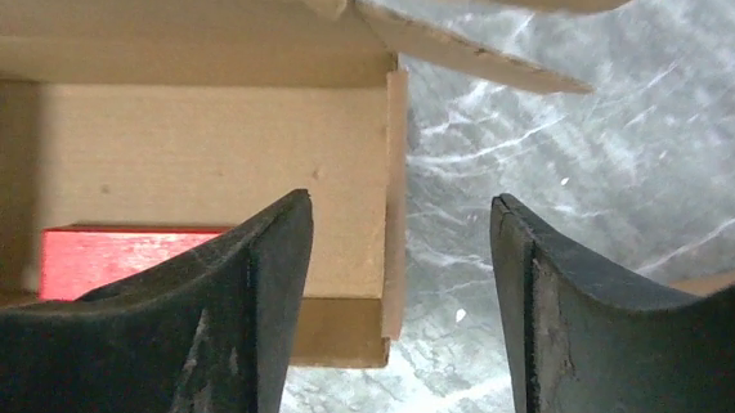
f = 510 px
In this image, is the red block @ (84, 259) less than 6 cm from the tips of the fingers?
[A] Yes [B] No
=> [B]
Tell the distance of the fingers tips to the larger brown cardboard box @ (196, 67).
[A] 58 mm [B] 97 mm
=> [B]
